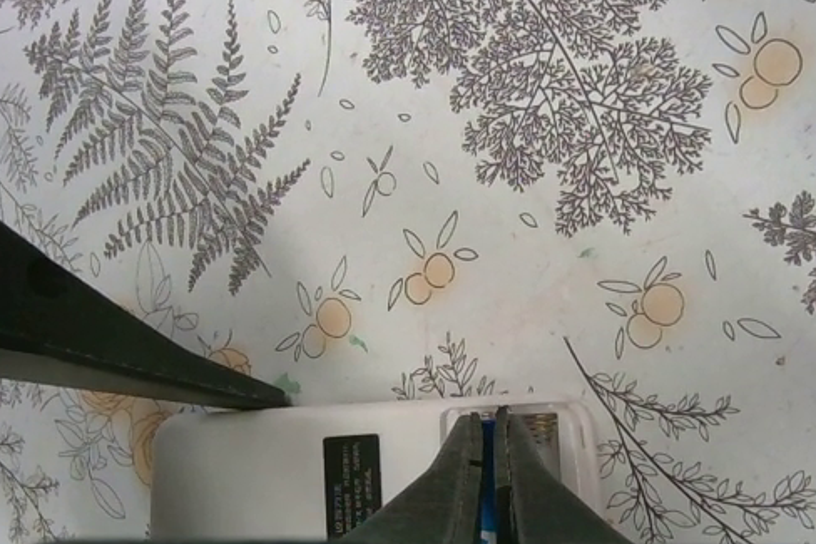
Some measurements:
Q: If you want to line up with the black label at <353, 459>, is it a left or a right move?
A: The black label at <353, 459>? left.
